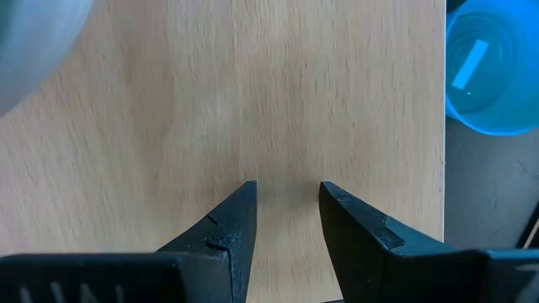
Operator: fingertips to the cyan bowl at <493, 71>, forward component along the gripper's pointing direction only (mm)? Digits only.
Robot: 164
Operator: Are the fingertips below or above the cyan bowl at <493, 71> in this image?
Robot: below
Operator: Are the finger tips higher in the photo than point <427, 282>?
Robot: yes
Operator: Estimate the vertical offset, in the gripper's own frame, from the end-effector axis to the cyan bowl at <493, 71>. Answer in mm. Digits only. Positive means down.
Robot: -37
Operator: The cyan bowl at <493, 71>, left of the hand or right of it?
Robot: right
